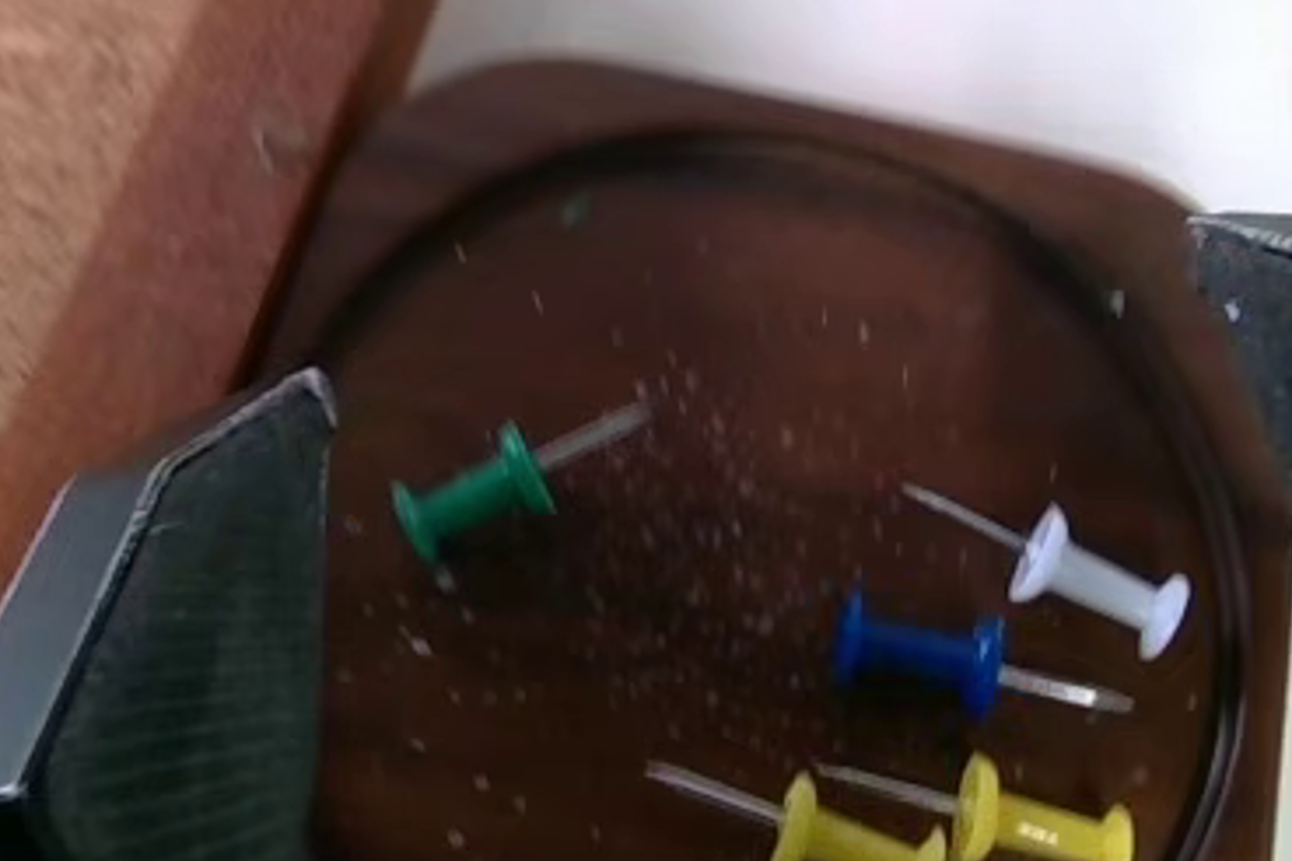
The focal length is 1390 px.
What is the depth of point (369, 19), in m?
0.142
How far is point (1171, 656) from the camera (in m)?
0.126
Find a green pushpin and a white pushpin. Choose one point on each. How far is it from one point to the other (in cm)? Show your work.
Green pushpin: pixel (505, 484), depth ≈ 13.0 cm
White pushpin: pixel (1052, 561), depth ≈ 12.9 cm
Gap in the image plane ≈ 5.2 cm
Depth gap = 13.0 - 12.9 = 0.1 cm
Straight-line distance = √(gap in the image plane² + depth gap²) = √(5.2² + 0.1²) = 5.2 cm
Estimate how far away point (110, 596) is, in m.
0.071
